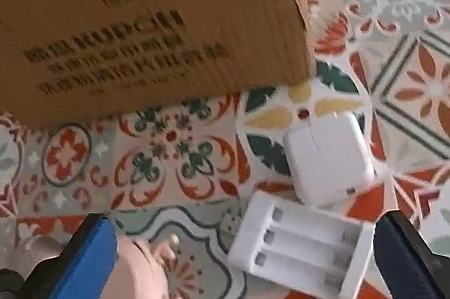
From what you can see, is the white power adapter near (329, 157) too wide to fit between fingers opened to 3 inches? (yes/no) No
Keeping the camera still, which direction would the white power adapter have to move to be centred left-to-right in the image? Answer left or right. Left
